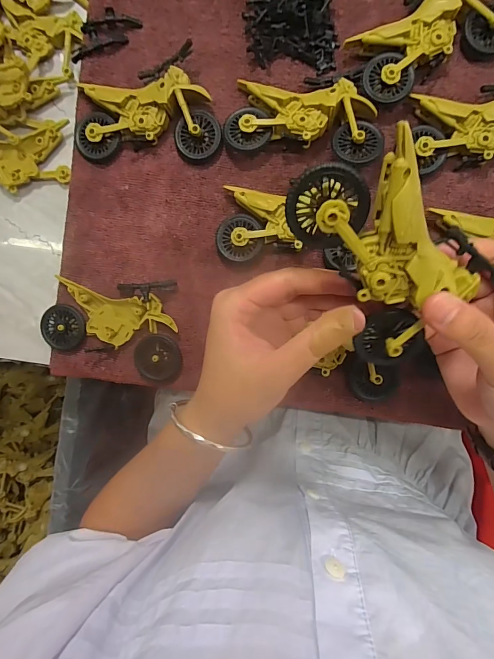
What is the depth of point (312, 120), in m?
0.256
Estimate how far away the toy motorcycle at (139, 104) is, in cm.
27.9
